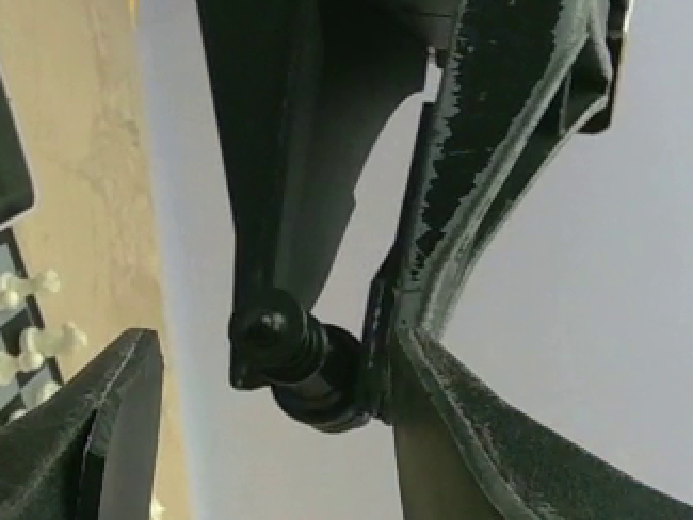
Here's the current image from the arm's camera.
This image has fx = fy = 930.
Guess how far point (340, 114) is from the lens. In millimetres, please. 181 millimetres
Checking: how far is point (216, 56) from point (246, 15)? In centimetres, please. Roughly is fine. 1 centimetre
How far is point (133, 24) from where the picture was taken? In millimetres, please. 761 millimetres
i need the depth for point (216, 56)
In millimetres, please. 168 millimetres
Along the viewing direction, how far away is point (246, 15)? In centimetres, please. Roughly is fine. 17 centimetres
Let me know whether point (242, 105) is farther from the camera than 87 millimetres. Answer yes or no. yes
